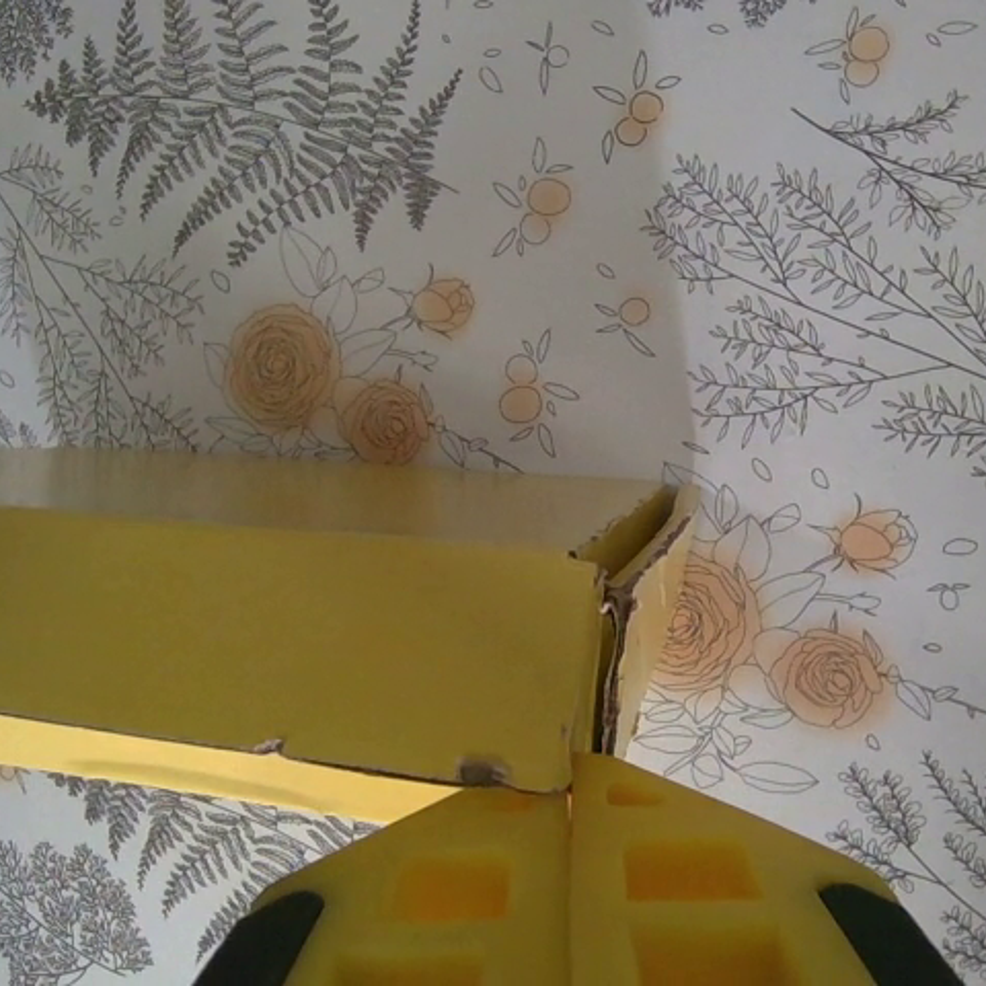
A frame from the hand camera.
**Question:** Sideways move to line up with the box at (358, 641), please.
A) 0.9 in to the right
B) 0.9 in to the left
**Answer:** B

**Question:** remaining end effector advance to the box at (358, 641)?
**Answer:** 0.2 in

